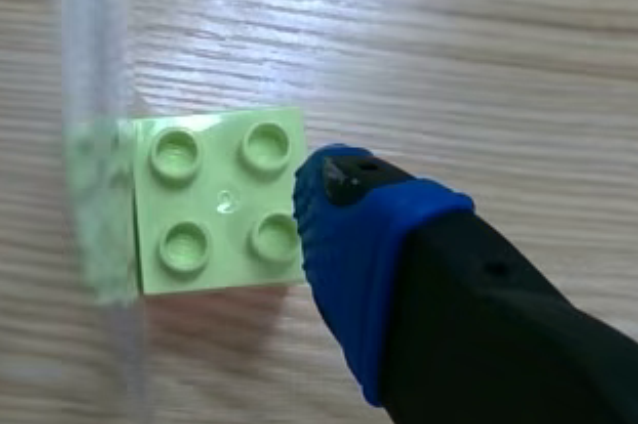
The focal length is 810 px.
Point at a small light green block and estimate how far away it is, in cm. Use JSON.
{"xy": [214, 175], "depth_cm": 16.0}
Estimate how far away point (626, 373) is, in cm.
7.4
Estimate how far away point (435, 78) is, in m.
0.196
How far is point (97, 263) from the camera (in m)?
0.180
